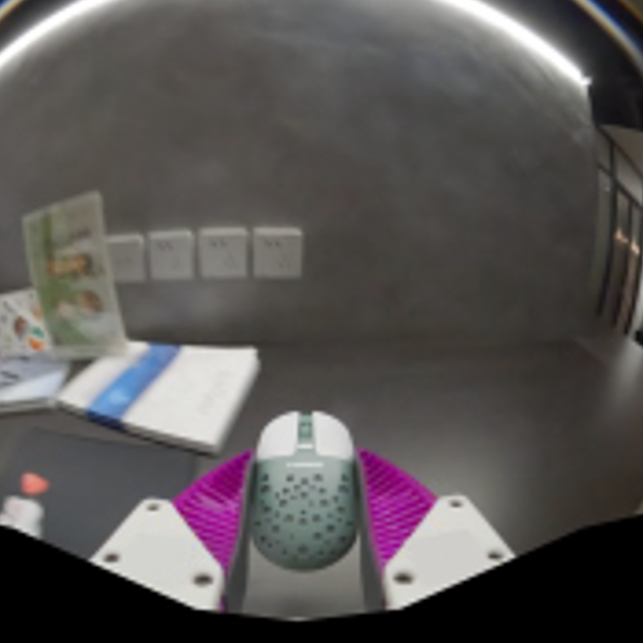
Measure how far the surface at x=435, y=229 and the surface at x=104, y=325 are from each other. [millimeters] 675 mm
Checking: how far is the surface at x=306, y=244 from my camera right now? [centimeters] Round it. 59 cm
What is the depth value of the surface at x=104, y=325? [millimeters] 503 mm
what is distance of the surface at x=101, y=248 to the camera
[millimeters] 448 mm
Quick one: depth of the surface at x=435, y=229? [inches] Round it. 24 in
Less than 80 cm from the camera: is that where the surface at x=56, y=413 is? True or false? True
